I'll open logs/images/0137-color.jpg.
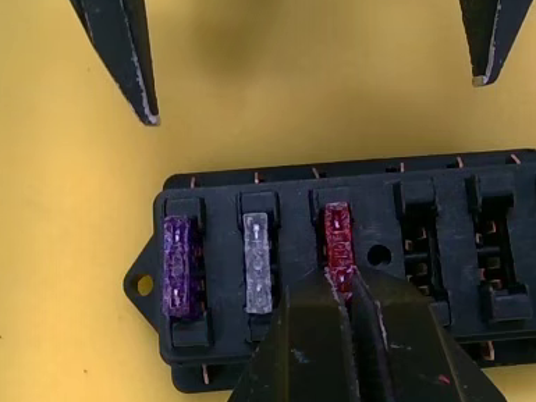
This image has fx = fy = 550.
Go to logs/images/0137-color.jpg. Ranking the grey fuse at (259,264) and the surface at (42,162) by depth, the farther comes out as the surface at (42,162).
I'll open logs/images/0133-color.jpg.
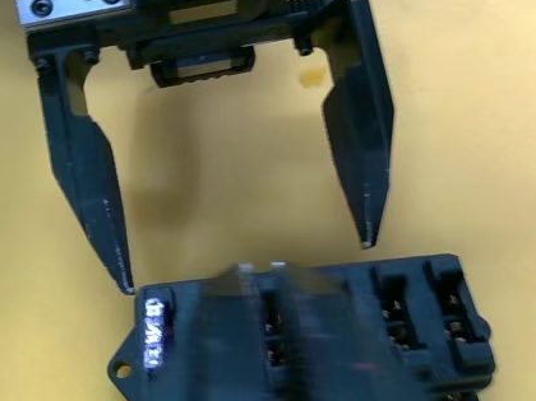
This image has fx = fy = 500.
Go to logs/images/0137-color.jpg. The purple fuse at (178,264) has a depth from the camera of 10.6 centimeters.
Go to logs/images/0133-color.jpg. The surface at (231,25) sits 15.6 centimeters from the camera.
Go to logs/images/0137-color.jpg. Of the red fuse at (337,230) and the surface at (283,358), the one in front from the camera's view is the surface at (283,358).
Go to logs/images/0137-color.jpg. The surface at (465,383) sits 6.4 centimeters from the camera.
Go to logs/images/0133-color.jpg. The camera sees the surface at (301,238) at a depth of 17.7 centimeters.
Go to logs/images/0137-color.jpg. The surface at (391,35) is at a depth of 15.1 centimeters.
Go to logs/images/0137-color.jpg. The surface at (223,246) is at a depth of 11.2 centimeters.
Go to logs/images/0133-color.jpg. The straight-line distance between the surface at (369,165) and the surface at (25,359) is 12.1 centimeters.
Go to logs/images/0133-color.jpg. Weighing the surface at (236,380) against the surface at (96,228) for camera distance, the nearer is the surface at (236,380).
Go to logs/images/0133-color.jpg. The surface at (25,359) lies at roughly 14.6 centimeters from the camera.
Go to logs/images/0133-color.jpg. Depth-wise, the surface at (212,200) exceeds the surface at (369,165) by 3.3 centimeters.
